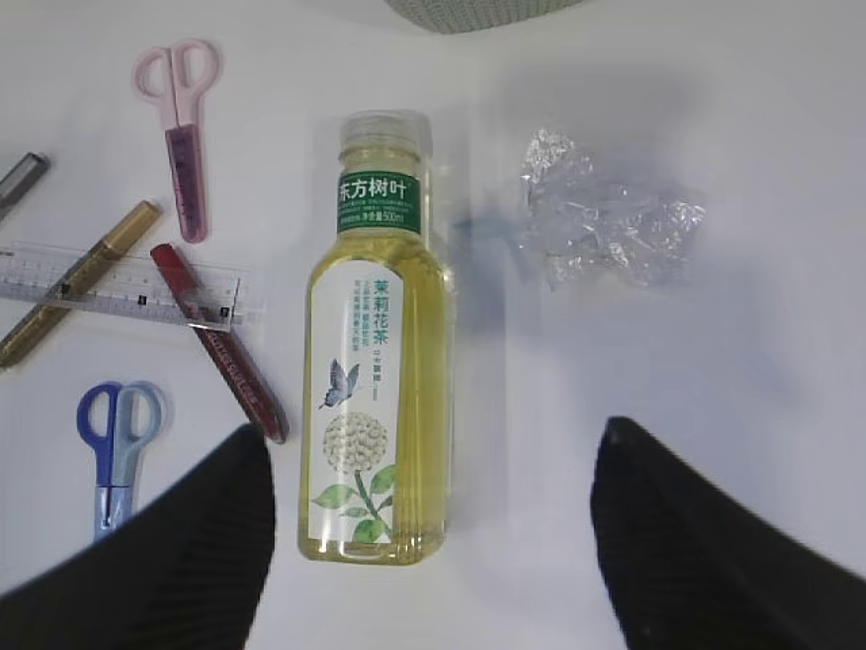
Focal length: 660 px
Which of the pink scissors or the bottle @ (376, 396) does not have the other one to its left, from the camera's view? the pink scissors
Put a dot at the midpoint of the pink scissors and the bottle @ (376, 396): is the bottle @ (376, 396) to the dot's right or left? right
